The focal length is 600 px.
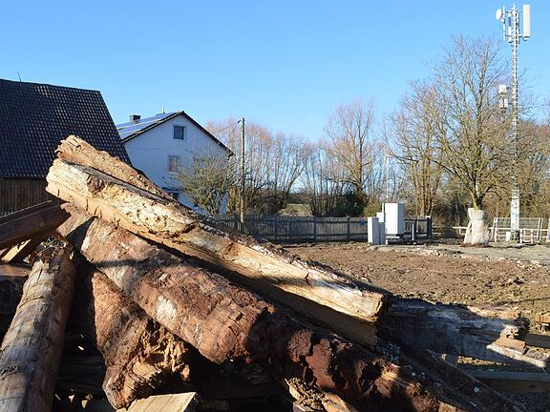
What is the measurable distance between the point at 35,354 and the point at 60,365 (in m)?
0.53

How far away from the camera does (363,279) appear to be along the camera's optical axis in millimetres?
4530

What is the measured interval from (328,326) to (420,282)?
33.7 feet

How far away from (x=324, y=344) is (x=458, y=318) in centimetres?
165

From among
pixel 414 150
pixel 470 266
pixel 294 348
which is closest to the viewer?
pixel 294 348

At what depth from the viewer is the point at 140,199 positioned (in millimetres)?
4942

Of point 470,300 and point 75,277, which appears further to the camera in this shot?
point 470,300

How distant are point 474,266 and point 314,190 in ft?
107

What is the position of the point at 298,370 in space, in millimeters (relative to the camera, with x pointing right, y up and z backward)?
(126, -885, -3207)

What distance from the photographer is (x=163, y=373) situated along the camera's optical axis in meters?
3.38

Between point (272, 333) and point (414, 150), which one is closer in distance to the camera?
point (272, 333)

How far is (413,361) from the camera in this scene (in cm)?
376

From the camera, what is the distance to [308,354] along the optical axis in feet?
10.3

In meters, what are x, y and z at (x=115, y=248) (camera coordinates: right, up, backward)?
(-1.23, -0.33, -4.64)

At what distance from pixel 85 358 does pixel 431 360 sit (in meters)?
2.39

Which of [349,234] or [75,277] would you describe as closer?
[75,277]

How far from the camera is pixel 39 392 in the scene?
3.38 metres

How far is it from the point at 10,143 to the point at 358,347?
24.8 m

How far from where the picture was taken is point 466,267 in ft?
55.3

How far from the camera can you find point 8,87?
27.1 meters

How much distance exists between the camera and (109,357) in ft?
12.6

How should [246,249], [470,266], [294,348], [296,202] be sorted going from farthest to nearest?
[296,202], [470,266], [246,249], [294,348]

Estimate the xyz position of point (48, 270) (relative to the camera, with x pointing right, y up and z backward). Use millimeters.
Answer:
(-1732, -493, -4615)
